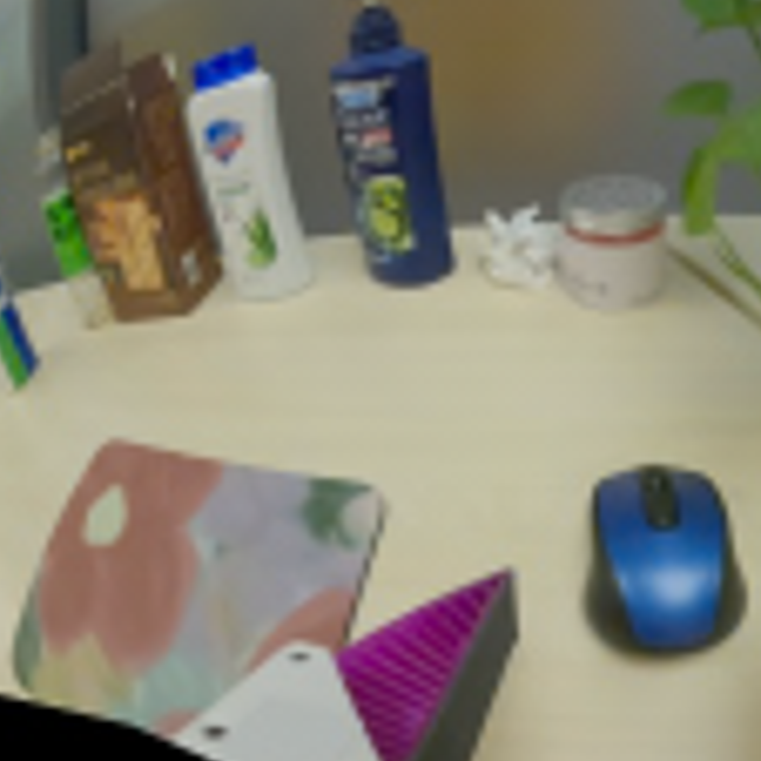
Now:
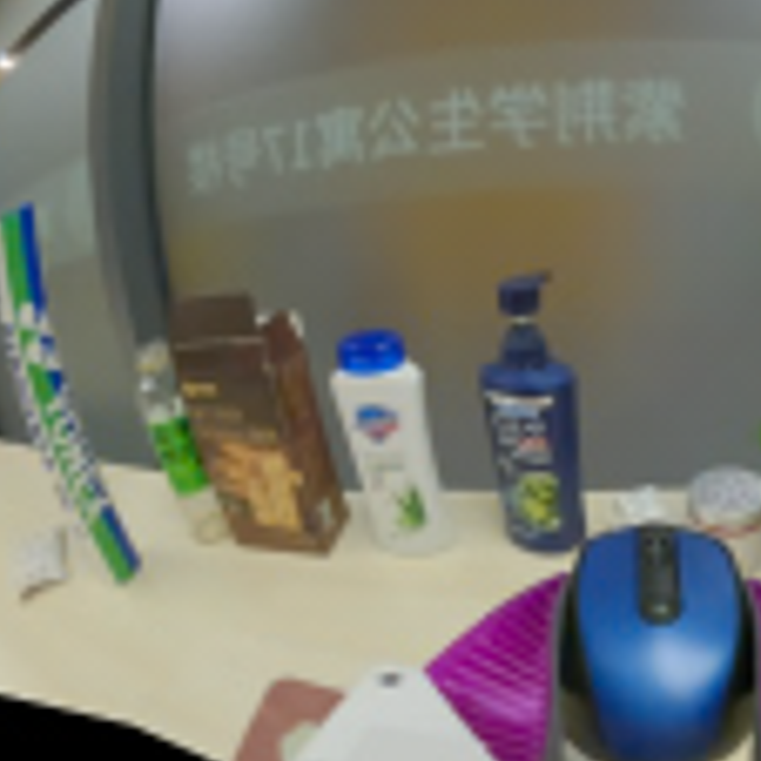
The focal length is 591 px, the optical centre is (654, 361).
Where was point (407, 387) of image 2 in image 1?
[253, 95]
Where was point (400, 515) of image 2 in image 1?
[251, 249]
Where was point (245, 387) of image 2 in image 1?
[112, 133]
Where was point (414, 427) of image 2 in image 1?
[261, 141]
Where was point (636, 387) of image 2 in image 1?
[544, 118]
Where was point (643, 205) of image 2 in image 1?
out of view
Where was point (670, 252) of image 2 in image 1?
out of view
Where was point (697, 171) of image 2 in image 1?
out of view
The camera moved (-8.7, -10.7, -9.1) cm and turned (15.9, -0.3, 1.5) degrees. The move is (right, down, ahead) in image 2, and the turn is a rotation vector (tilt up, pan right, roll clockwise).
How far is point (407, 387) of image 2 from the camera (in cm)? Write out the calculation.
Match in image 1: (253, 95)
Lens distortion: too large to triangulate
Depth ≈ 43.5 cm
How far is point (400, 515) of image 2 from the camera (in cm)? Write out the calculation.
Match in image 1: (251, 249)
Lens distortion: too large to triangulate
Depth ≈ 47.0 cm
